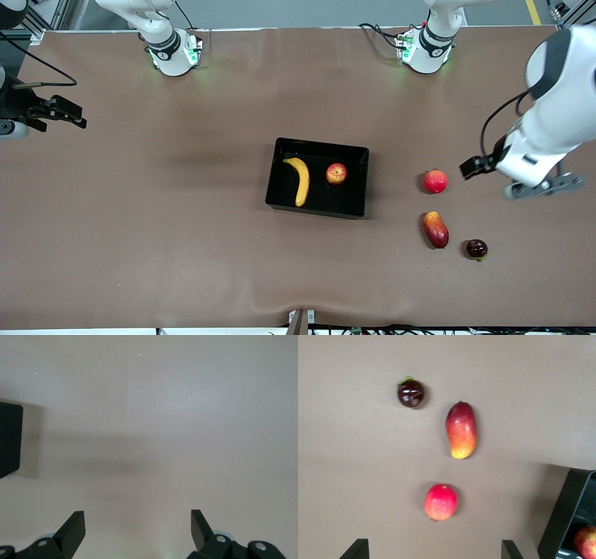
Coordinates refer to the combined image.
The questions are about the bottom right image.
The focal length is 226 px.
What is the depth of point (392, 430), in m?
0.543
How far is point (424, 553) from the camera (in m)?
0.579
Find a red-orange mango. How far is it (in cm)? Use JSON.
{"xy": [461, 430], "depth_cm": 47.4}
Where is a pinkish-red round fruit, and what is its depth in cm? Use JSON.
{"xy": [440, 502], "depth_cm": 48.3}
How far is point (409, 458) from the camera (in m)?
0.549
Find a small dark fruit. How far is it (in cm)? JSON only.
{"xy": [411, 393], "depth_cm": 48.4}
